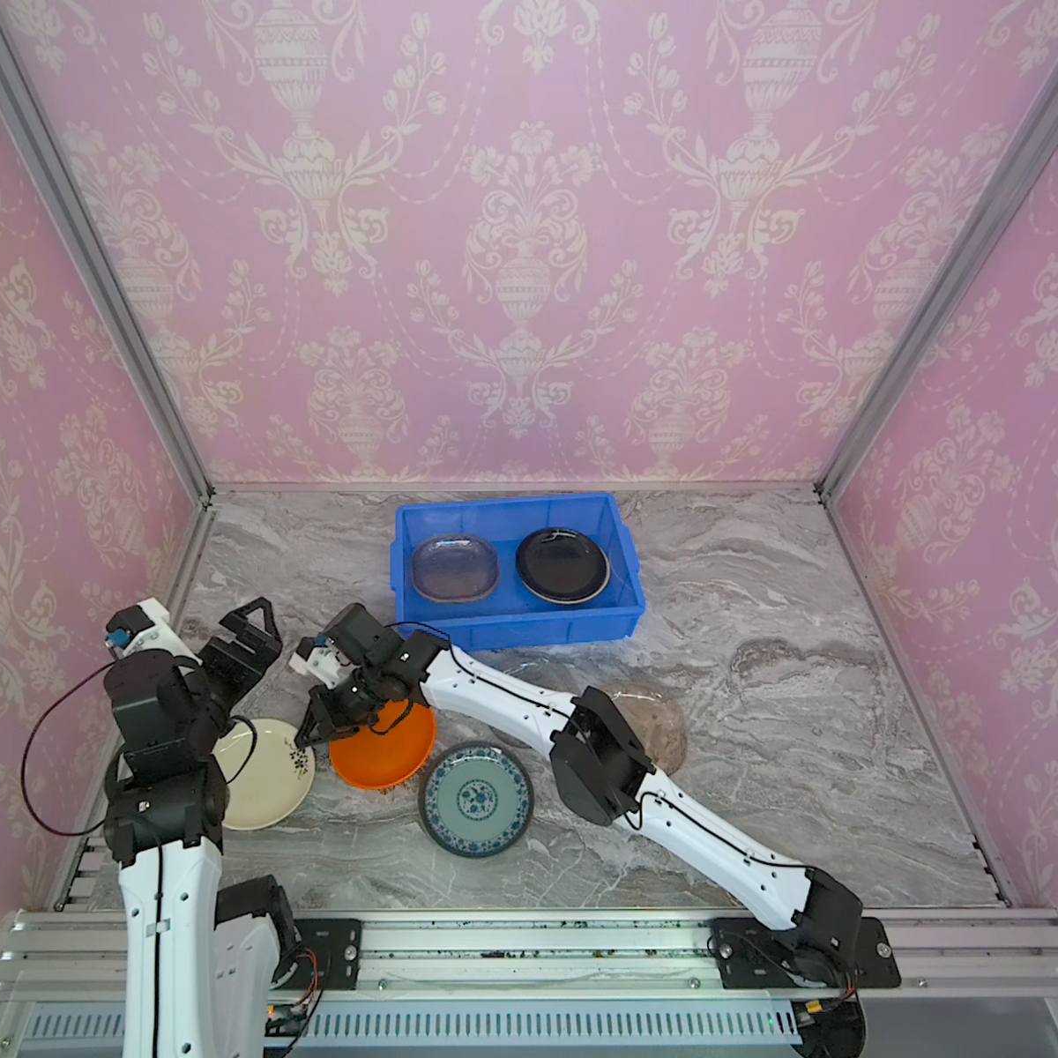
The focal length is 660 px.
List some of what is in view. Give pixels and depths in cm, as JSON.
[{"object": "dark glossy round plate", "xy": [561, 567], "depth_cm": 108.1}, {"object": "pink glass plate", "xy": [458, 568], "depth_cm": 109.2}, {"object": "brown glass plate", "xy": [659, 726], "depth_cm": 93.5}, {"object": "blue plastic bin", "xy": [495, 575], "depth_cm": 106.9}, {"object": "teal patterned round plate", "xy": [476, 800], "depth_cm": 86.7}]
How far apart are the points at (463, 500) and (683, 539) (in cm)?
40.5
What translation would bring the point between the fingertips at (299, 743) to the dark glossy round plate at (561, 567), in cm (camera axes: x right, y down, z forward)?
38.5, -24.1, 16.8
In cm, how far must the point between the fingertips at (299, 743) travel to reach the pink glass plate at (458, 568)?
36.8
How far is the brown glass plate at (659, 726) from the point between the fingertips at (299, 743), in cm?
50.9
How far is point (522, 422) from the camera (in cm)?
116.0
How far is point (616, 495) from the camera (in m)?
1.233
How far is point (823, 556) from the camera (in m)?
1.133
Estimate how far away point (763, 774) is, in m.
0.892
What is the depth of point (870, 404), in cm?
110.4
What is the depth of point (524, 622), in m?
0.941
